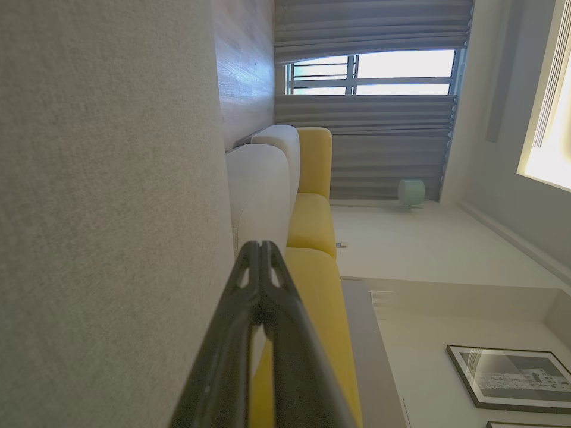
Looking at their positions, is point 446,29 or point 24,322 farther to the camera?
point 446,29

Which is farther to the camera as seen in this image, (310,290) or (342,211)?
(342,211)

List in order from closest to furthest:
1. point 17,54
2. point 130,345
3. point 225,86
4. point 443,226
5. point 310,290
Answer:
point 17,54
point 130,345
point 310,290
point 225,86
point 443,226

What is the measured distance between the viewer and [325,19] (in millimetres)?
3285

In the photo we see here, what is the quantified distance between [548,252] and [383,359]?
1906 mm

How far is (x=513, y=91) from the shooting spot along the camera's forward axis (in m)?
2.905

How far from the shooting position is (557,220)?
2332 mm

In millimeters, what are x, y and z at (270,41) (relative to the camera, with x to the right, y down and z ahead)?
(-162, -1800, 3082)

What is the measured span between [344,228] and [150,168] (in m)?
2.842

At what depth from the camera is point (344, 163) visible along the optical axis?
3.764 metres

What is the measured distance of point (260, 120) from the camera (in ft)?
8.919

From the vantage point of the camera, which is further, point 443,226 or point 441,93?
point 441,93

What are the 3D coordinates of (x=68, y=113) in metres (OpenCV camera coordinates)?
(-0.095, -0.045, 0.119)

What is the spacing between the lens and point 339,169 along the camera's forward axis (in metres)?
3.794

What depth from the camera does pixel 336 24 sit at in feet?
10.816

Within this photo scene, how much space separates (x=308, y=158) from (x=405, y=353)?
5.961 ft

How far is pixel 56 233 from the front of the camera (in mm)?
113

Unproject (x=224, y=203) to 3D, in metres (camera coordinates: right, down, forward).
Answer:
(-0.077, -0.013, 0.360)

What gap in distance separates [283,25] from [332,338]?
343.0 cm

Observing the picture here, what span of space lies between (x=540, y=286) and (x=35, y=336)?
8.626 ft

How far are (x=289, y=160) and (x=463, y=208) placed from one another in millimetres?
2577

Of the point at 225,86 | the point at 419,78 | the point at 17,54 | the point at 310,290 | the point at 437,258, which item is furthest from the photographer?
the point at 419,78

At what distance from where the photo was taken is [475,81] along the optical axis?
3255 mm
